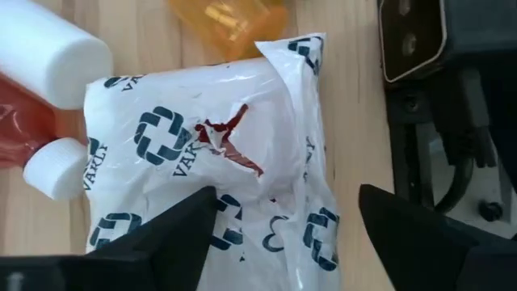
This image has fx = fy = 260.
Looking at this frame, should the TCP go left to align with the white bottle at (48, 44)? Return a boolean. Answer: True
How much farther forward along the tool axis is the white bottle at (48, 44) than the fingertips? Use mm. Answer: 16
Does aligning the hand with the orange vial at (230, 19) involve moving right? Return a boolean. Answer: False
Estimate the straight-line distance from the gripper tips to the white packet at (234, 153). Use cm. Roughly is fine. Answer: 3
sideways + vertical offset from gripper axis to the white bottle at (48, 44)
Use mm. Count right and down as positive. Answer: (-96, -59)
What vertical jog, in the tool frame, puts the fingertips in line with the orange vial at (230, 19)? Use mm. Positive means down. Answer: -69
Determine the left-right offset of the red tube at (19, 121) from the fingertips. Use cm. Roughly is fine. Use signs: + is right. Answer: -12
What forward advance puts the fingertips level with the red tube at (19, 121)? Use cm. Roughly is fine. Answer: 2
